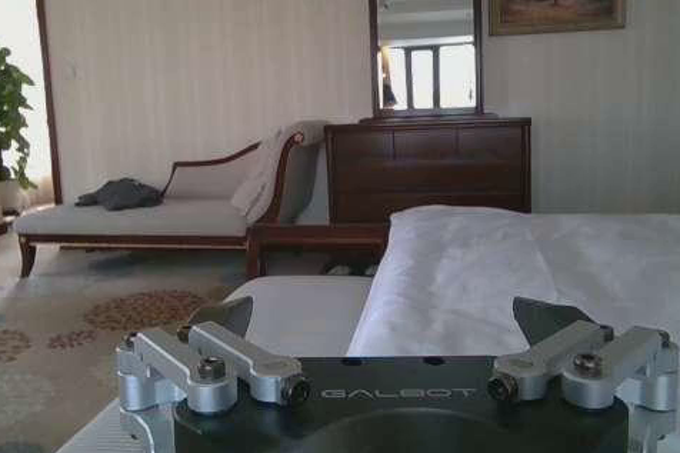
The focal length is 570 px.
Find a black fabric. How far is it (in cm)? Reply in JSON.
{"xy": [122, 193], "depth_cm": 336.7}
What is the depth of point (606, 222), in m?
1.424
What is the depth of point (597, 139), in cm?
332.6
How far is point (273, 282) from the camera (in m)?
1.626
